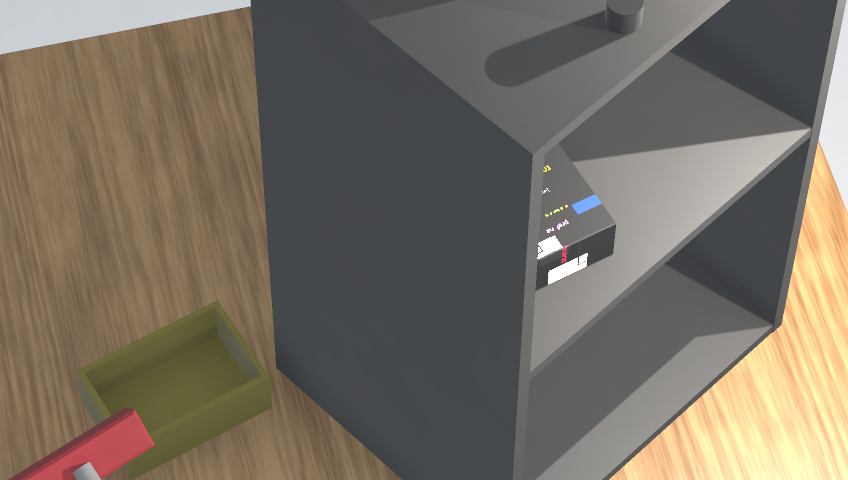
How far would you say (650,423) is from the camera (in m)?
2.131

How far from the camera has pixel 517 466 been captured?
1.954 meters

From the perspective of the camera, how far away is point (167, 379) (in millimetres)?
2158

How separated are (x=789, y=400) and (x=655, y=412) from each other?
4.00 inches

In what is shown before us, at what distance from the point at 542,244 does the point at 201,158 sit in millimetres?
474

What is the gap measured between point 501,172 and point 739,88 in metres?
0.346

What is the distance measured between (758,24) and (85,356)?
572mm

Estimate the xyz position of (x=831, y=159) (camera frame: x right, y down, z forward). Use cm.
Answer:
(46.4, -9.2, 334.7)

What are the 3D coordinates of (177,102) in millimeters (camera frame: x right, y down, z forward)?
(-193, -108, 2302)

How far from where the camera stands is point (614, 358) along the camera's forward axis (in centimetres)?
216.2

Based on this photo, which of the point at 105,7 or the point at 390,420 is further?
the point at 105,7

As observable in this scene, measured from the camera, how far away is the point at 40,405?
214.9 centimetres

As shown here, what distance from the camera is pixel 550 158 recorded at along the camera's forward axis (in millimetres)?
1911

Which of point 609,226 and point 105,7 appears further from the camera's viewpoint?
point 105,7

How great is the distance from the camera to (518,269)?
1.757m

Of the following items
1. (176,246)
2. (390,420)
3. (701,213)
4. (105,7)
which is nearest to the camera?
(701,213)

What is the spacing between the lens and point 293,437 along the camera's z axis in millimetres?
2135

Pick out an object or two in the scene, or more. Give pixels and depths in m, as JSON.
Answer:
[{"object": "cap", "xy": [624, 15], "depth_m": 1.684}]
